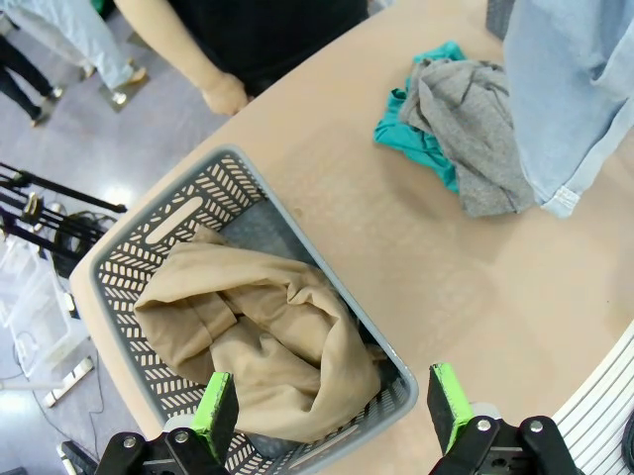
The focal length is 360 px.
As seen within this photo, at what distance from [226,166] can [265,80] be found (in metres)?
0.408

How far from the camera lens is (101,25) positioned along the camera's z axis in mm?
1331

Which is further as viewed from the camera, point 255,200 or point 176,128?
point 176,128

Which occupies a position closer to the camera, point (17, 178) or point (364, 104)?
point (364, 104)

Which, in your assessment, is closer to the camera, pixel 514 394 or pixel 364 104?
pixel 514 394

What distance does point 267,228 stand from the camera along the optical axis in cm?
44.7

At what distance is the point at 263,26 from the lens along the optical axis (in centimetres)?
54.8

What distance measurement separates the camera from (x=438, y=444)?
0.349 m

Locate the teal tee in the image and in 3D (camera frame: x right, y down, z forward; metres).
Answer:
(422,138), at (0.125, -0.121, 0.401)

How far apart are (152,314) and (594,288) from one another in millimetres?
513

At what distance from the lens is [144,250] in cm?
39.2

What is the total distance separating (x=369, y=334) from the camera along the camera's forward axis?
0.390 metres

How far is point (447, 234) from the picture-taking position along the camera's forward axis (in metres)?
0.404

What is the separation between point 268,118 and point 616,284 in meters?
0.528

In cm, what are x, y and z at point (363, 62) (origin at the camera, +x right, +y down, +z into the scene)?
(6.8, -26.1, 48.3)

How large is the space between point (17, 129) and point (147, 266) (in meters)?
2.857

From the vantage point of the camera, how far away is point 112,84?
162.7 centimetres

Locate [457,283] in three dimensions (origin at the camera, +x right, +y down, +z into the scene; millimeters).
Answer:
(161, 49, 389)
